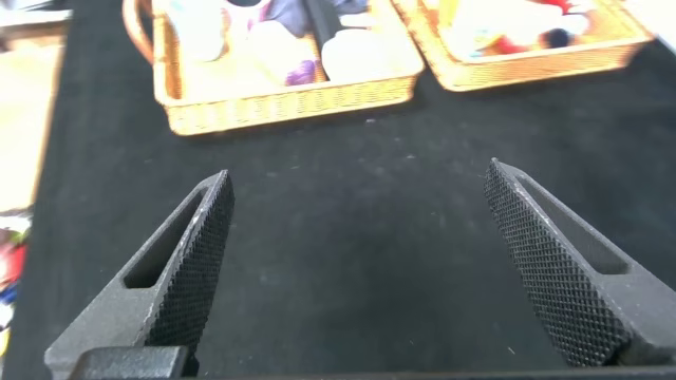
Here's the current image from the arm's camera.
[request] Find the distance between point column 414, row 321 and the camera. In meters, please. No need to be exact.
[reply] approx. 0.41 m
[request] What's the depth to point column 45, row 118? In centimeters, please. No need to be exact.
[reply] approx. 52 cm
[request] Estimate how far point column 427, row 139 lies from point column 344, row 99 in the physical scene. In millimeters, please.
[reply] approx. 148 mm
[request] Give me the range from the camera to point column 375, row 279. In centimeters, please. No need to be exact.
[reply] approx. 43 cm
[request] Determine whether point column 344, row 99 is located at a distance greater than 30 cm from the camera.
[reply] yes
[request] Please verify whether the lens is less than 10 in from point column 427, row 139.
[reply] no
